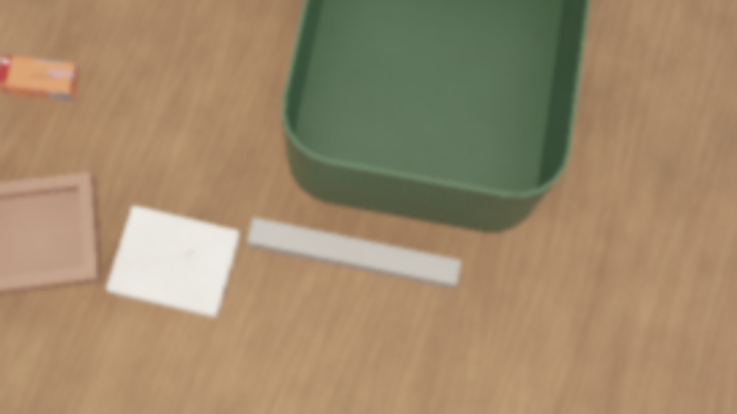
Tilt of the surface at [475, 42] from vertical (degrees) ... 90
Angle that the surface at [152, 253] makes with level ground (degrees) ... 0
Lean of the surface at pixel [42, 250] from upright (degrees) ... 90
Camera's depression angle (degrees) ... 75
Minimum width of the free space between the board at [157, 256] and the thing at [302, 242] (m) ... 0.008
